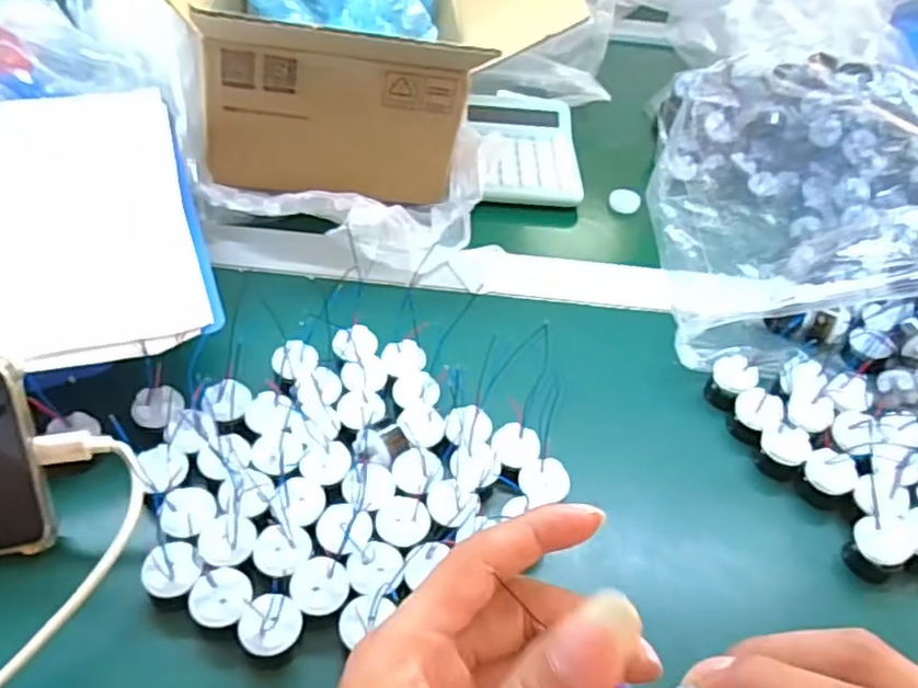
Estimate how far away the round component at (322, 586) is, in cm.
27.3
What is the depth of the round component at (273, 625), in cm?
26.1
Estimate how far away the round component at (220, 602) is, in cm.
26.6
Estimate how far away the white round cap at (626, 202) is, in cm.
52.0
